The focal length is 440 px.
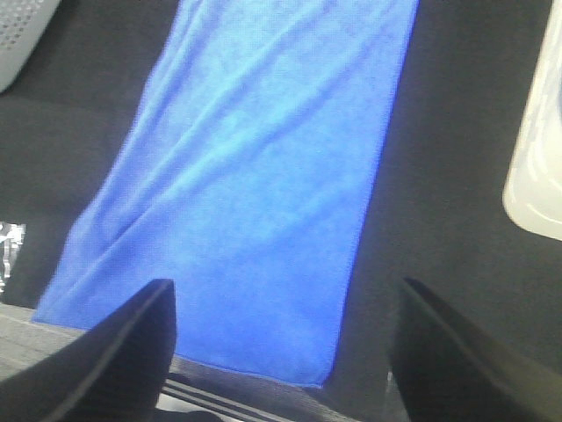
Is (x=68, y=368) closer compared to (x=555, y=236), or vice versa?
(x=68, y=368)

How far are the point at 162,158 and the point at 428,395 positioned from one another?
0.458m

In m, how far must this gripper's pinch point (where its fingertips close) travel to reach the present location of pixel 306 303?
0.324

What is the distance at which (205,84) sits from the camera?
0.533m

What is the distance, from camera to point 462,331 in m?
0.090

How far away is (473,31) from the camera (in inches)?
19.01

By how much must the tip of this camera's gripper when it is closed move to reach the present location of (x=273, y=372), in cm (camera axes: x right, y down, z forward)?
(-0.8, 13.8, 30.2)

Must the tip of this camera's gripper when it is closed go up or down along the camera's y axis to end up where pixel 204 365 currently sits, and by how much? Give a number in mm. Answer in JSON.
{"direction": "down", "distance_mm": 137}

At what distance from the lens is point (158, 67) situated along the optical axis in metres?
0.553

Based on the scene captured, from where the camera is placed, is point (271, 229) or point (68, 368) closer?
point (68, 368)

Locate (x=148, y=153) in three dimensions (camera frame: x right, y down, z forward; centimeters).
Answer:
(-15.6, -5.0, 51.9)

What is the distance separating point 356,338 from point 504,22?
1.210 ft

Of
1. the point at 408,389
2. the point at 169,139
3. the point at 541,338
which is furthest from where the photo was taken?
the point at 169,139

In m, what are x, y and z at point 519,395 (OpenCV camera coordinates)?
(0.036, 0.030, 0.067)

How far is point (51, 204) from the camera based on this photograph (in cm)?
53.0

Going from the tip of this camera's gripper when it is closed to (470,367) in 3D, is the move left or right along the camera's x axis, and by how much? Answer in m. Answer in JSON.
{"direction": "right", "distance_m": 0.033}

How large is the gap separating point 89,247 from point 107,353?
1.509 feet

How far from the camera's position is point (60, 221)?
1.709 feet

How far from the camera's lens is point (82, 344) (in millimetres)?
84

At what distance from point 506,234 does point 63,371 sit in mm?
425

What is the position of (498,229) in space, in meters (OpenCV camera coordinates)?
(0.206, 0.032, 0.421)

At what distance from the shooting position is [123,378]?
0.281 feet

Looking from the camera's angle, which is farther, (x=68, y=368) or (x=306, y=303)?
(x=306, y=303)

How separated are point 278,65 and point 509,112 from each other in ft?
0.834

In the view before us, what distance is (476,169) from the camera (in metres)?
0.441

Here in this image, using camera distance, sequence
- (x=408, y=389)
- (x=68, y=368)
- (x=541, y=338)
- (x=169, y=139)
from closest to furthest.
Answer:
(x=68, y=368) → (x=408, y=389) → (x=541, y=338) → (x=169, y=139)

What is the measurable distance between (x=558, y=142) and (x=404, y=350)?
0.215m
